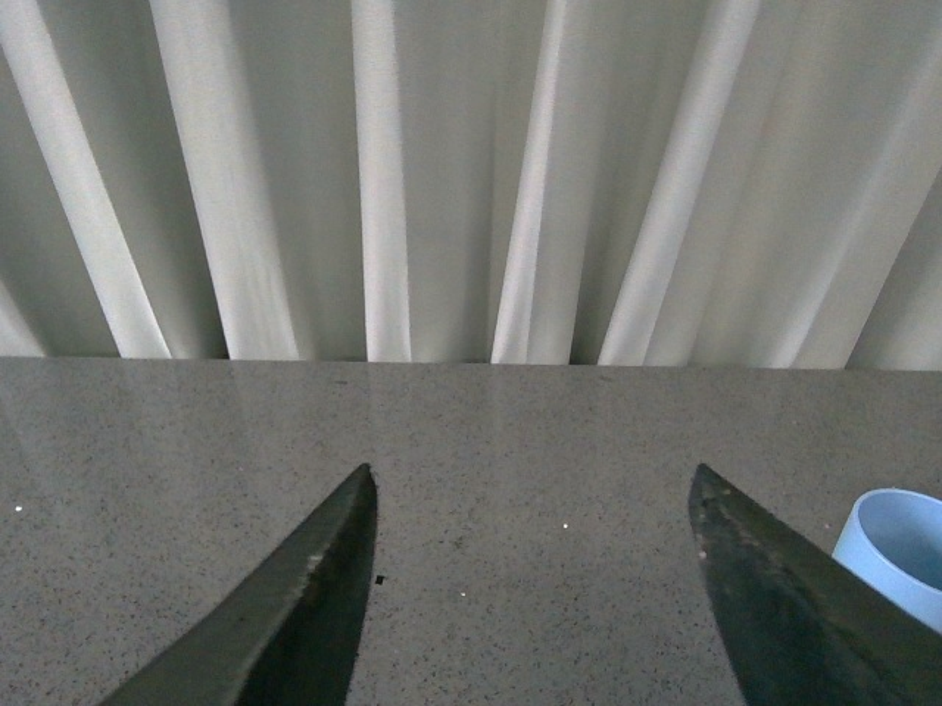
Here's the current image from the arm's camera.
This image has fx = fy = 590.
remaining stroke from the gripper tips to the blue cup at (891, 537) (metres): 0.17
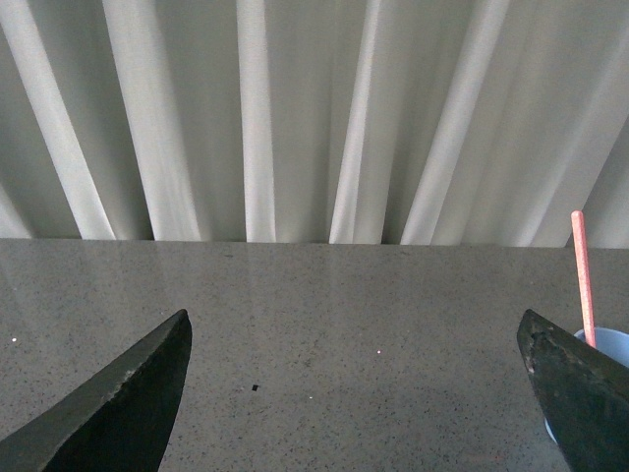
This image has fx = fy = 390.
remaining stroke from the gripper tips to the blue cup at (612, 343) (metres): 0.16
